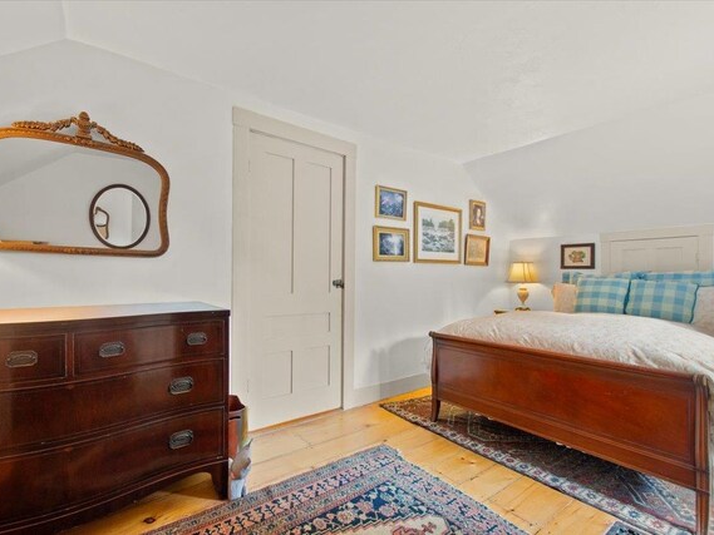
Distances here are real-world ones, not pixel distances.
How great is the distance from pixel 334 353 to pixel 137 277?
1561 mm

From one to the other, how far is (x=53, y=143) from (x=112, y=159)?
254 millimetres

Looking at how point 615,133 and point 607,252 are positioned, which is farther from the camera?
point 607,252

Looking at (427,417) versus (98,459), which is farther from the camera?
(427,417)

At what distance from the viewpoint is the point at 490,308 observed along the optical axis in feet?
14.6

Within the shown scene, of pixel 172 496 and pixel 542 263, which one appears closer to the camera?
pixel 172 496

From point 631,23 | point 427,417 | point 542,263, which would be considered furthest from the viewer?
point 542,263

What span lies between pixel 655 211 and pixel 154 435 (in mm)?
4233

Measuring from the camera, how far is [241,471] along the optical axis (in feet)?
6.16

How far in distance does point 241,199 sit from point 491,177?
9.14 feet

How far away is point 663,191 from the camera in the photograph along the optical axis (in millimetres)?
3271

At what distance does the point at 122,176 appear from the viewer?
80.8 inches

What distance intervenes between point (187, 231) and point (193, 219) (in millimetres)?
82

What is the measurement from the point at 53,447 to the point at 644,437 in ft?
8.43

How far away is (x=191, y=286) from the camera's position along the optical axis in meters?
2.29

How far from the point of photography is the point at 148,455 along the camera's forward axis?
1657 mm

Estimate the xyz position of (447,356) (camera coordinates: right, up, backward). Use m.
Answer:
(0.67, -0.66, -2.78)

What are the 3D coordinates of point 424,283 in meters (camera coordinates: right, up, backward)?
(0.66, -0.16, -3.68)

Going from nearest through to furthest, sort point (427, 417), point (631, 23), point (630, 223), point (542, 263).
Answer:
point (631, 23), point (427, 417), point (630, 223), point (542, 263)

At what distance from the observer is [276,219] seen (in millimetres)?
2727

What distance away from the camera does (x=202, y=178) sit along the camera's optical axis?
92.4 inches

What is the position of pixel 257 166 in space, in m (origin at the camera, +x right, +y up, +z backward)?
(-0.70, 0.71, -2.61)

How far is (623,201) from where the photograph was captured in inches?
140
